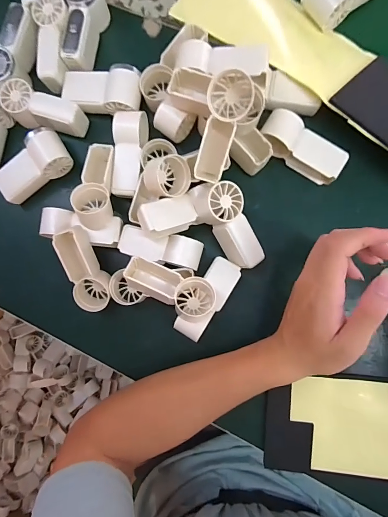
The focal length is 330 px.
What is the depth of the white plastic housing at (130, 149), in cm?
38.5
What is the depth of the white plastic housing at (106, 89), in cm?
38.5
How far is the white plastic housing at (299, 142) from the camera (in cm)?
35.4
